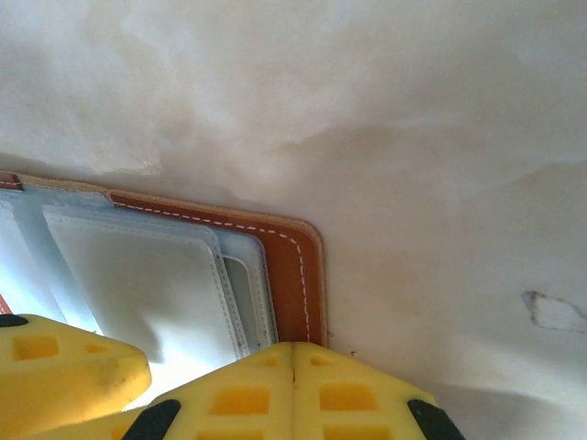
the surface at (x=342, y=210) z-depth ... 69 millimetres
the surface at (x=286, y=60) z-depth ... 59 millimetres
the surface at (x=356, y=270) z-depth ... 75 millimetres
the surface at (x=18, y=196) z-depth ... 107 millimetres
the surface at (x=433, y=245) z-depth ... 64 millimetres
